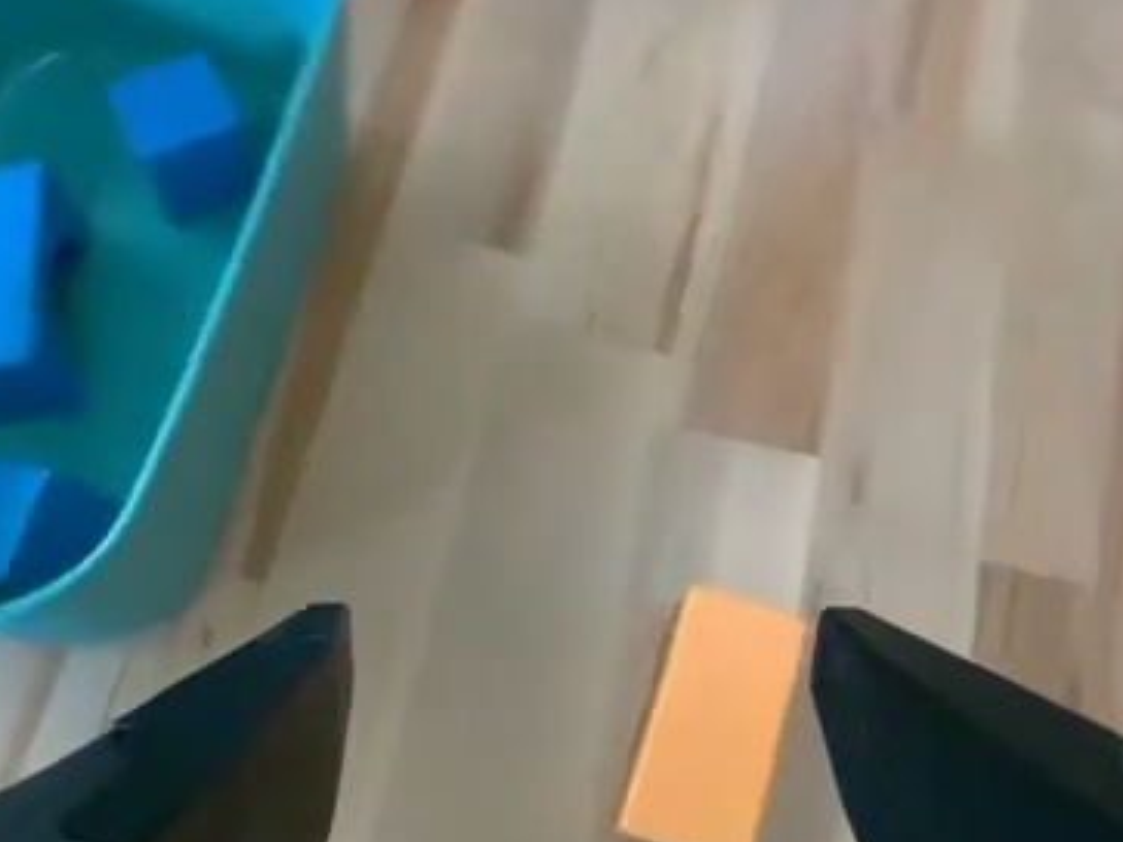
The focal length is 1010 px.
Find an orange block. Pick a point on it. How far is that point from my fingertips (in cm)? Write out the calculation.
Where the fingertips would meet: at (603, 658), depth ≈ 11.0 cm
Orange block: at (719, 729), depth ≈ 22.8 cm
Ahead = object depth − fingertip depth = 22.8 − 11.0 = 11.8 cm
Right of the fingertips ≈ 3.7 cm
Down from the fingertips ≈ 3.7 cm
Straight-line distance = √(ahead² + right² + down²) = √(11.8² + 3.7² + 3.7²) = 12.9 cm
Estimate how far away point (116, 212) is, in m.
0.292
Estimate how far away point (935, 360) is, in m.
0.275
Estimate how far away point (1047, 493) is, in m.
0.261
